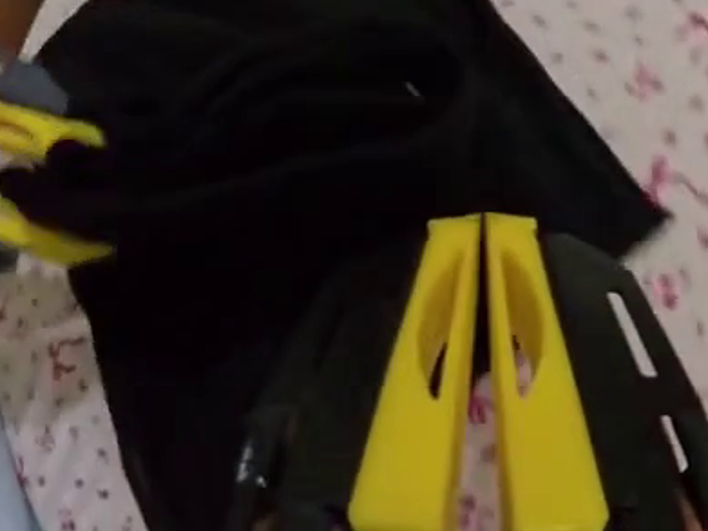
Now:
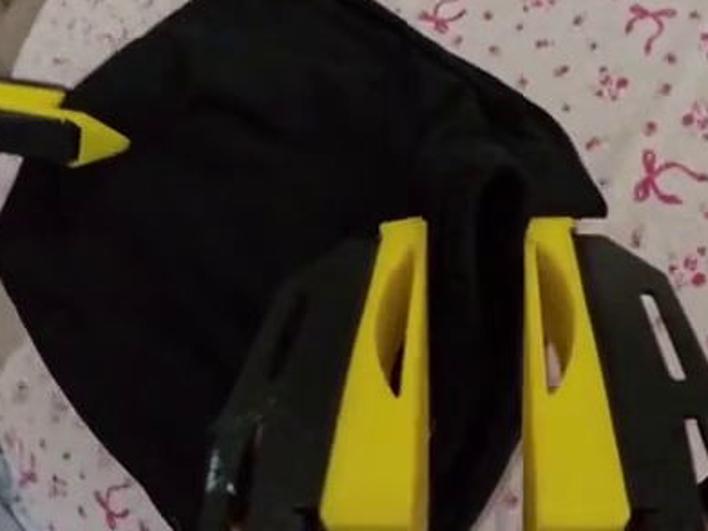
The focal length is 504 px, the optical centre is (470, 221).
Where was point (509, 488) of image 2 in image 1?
hidden
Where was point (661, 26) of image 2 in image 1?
out of view
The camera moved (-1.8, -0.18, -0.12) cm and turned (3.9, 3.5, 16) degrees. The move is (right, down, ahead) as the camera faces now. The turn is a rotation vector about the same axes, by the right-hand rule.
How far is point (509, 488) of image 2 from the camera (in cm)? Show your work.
Match in image 1: hidden, so can't triangulate
Depth ≈ 17.8 cm
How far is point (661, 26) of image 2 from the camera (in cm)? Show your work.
Match in image 1: out of view, so can't triangulate
Depth ≈ 23.8 cm
